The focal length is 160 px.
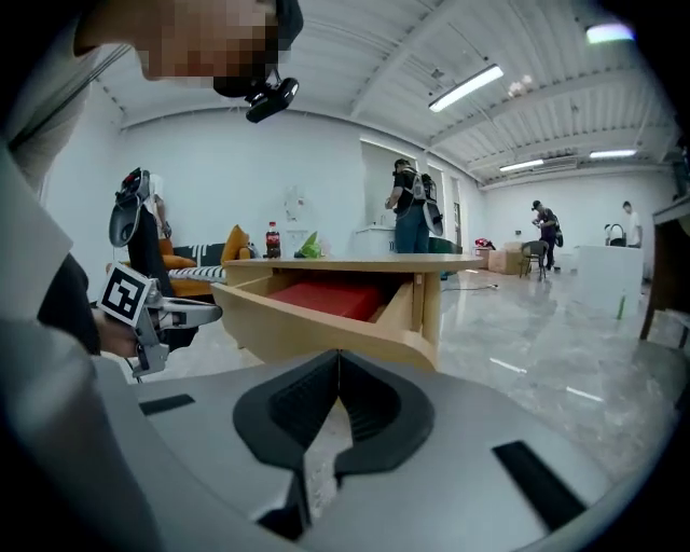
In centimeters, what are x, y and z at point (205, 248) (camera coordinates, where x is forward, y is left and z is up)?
(163.9, 170.6, 30.0)

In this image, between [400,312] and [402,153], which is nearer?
[400,312]

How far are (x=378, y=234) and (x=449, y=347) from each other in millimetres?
1668

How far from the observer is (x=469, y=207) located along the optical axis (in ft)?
12.944

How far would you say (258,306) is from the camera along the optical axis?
18.7 centimetres

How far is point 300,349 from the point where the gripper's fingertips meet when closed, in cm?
7.1

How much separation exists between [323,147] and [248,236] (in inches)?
70.34

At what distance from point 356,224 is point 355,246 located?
0.357 m

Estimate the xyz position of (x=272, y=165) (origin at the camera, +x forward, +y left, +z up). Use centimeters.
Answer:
(190.5, 99.5, 147.9)

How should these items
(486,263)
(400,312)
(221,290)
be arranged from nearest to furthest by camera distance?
(400,312), (221,290), (486,263)

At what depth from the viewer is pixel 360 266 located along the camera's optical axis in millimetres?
258

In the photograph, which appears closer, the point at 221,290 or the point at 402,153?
the point at 221,290

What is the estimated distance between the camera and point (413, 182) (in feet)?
5.929

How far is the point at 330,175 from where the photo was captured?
2257 millimetres

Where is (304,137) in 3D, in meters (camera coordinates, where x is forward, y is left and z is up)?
(2.027, 0.608, 2.057)

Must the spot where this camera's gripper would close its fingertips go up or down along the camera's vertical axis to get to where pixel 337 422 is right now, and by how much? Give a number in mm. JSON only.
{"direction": "down", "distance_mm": 399}

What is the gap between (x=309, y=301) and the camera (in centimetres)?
26.7

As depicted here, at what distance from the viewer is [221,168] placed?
1632 millimetres

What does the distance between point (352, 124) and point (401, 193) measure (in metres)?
1.795

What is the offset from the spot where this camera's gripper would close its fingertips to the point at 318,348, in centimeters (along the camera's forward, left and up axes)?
(3.4, 1.7, -1.6)

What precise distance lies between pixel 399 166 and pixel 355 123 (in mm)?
1440

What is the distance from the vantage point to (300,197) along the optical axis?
6.110ft

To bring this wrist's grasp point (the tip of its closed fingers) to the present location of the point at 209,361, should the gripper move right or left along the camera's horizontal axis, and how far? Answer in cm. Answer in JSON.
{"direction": "left", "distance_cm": 62.4}

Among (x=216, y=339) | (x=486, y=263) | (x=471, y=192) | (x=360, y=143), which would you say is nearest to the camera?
(x=216, y=339)

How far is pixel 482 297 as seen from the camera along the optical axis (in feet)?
4.490

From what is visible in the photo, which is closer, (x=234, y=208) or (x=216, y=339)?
(x=216, y=339)

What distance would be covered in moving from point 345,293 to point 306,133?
2856 mm
